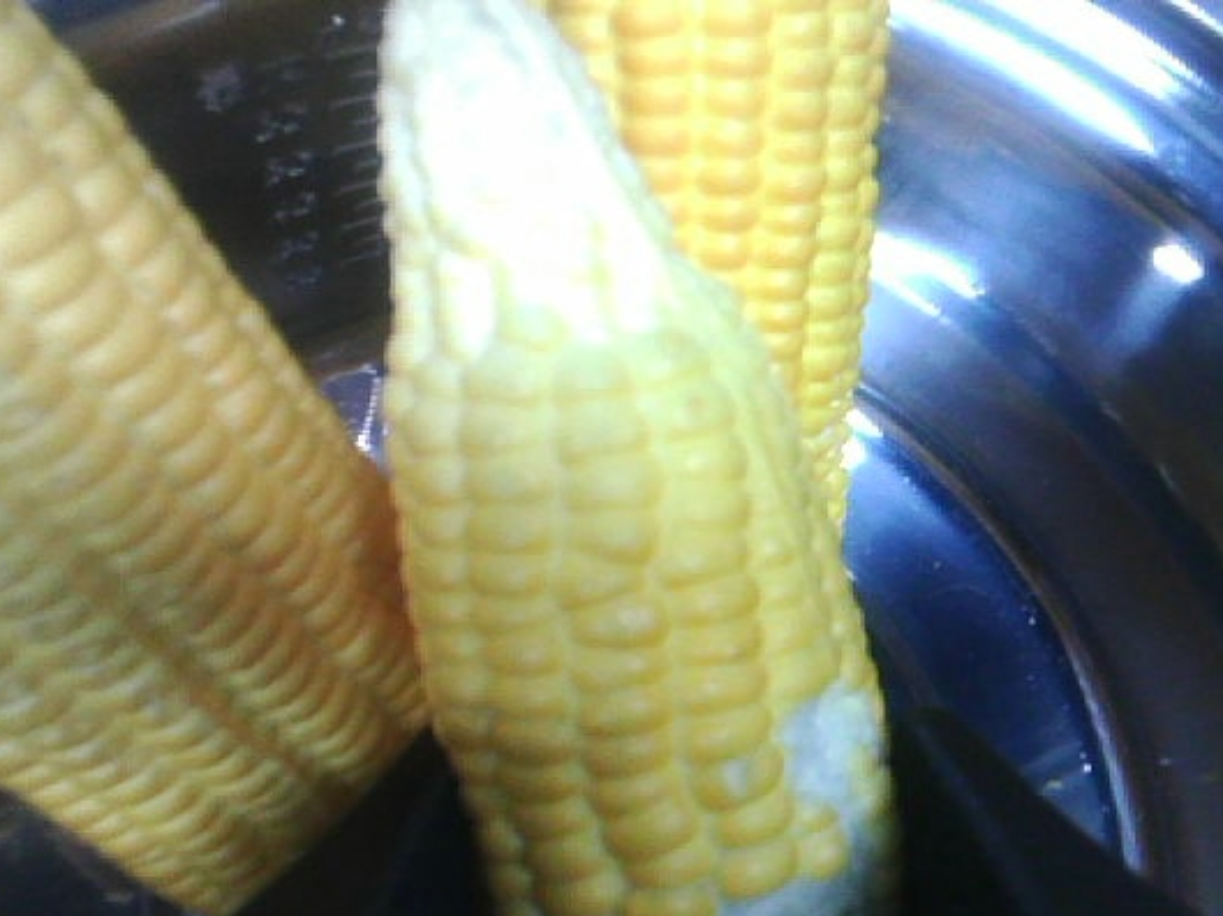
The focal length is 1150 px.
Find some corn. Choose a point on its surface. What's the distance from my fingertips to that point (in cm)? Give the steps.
Where the fingertips would meet: at (685, 796), depth ~ 12.0 cm
Corn: at (650, 676), depth ~ 9.0 cm
Ahead = object depth - fingertip depth = 9.0 - 12.0 = -3.0 cm
Right of the fingertips ~ -0.3 cm
Down from the fingertips ~ -1.7 cm
Distance = sqrt(ahead**2 + right**2 + down**2) = sqrt((-3.0)**2 + (-0.3)**2 + (-1.7)**2) = 3.5 cm
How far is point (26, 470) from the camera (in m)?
0.091
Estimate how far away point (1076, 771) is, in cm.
19.3
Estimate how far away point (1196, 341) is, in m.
0.165
